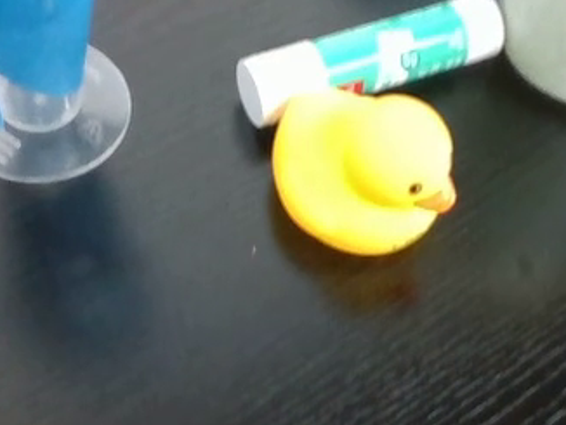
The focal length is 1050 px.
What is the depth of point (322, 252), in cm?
29.5
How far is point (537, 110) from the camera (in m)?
0.334
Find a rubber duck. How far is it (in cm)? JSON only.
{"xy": [360, 163], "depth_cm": 27.4}
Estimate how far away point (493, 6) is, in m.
0.329
